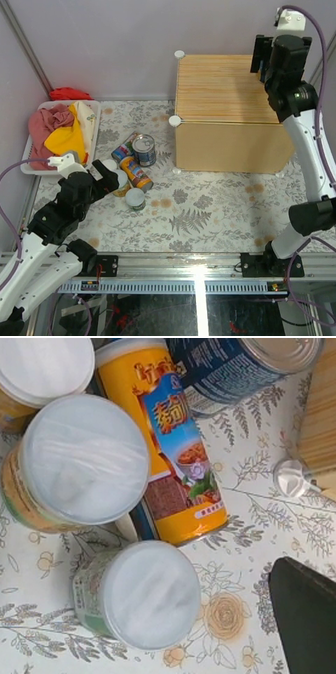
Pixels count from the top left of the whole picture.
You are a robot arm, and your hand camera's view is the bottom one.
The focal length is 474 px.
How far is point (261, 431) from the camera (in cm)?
43.6
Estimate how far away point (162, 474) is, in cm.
31.7
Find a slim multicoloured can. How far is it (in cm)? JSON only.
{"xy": [175, 454], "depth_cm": 31.7}
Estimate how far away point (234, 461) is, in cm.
41.8
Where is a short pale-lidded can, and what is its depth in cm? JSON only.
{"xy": [151, 593], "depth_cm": 28.9}
